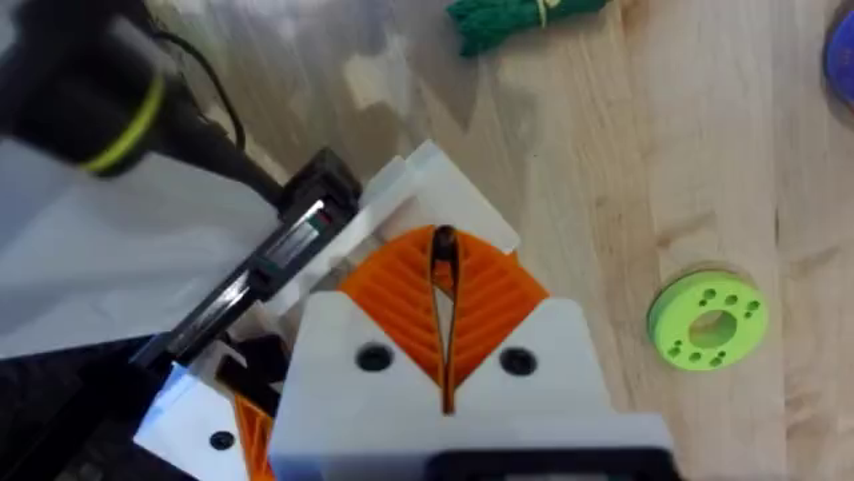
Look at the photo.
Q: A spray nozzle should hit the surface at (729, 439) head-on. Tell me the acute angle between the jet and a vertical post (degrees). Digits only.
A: 0
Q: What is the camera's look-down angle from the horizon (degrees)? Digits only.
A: 65
